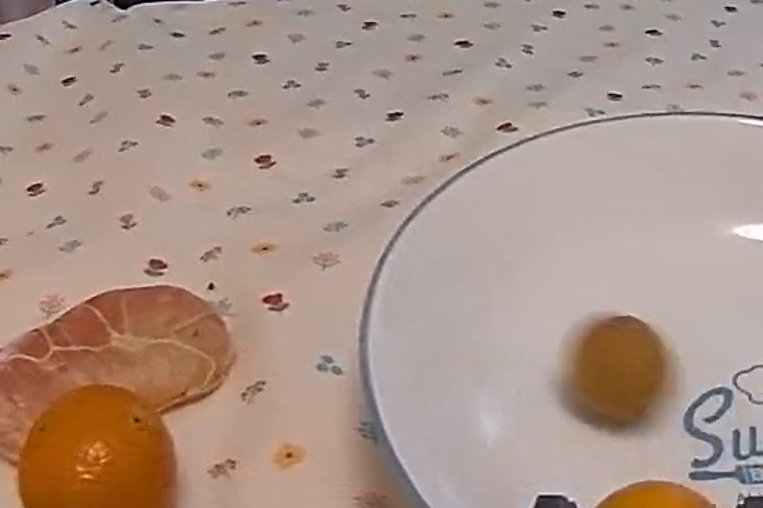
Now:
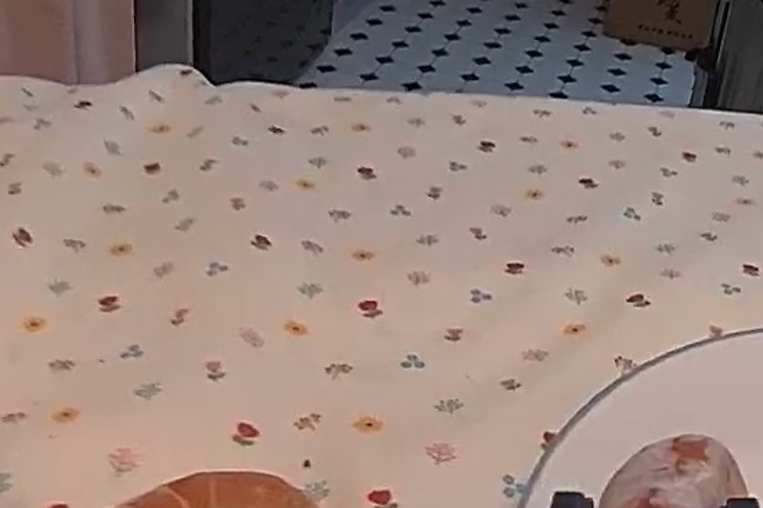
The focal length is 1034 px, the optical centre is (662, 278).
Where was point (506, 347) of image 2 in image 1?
[387, 176]
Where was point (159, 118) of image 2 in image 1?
[72, 41]
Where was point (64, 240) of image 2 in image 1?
out of view
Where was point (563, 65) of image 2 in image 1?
out of view
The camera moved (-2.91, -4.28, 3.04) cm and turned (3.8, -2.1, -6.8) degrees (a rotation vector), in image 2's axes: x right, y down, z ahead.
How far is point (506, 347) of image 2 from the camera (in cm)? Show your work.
Same point in image 1: (387, 176)
Lens distortion: too large to triangulate
Estimated depth ~ 31.5 cm
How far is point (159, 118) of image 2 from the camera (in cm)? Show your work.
Same point in image 1: (72, 41)
Lens distortion: too large to triangulate
Estimated depth ~ 38.8 cm
